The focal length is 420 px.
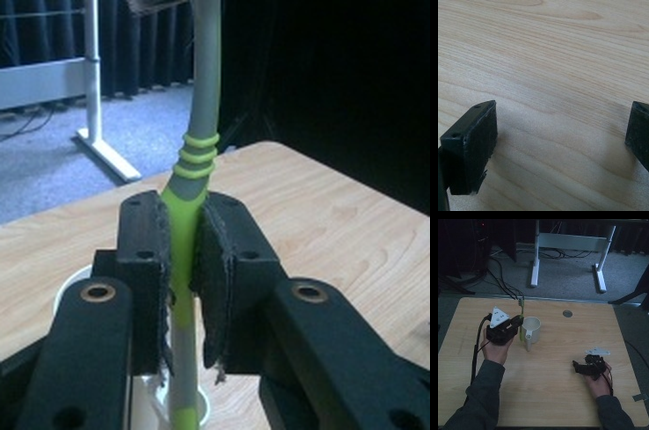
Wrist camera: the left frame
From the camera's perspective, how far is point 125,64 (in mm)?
2284

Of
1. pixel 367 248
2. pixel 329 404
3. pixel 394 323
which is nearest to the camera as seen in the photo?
pixel 329 404

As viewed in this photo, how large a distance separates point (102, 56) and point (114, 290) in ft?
7.744

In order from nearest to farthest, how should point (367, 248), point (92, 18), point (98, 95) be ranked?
1. point (367, 248)
2. point (92, 18)
3. point (98, 95)

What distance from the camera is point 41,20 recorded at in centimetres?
174.1

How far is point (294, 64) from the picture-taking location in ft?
4.603

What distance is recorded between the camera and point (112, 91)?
2.318 metres

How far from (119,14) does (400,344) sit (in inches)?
86.24

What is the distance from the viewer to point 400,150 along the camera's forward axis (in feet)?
3.975

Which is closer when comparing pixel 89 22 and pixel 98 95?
pixel 89 22

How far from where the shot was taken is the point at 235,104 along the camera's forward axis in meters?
1.626

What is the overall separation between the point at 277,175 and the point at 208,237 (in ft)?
1.635

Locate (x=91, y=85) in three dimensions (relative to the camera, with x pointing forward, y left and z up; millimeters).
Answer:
(1641, 505, 531)

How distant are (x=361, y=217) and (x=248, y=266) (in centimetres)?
47.4

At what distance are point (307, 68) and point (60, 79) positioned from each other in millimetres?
921

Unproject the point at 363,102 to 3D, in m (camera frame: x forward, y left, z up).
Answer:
(1.258, -0.407, 0.316)

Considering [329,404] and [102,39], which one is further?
[102,39]

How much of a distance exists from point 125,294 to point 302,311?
2.9cm

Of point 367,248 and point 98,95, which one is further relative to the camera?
point 98,95

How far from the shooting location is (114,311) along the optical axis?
0.066m

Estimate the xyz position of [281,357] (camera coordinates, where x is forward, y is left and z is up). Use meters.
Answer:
(0.076, -0.011, -0.025)

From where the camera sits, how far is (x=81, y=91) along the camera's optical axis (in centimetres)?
166.1

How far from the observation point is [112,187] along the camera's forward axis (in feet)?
5.194
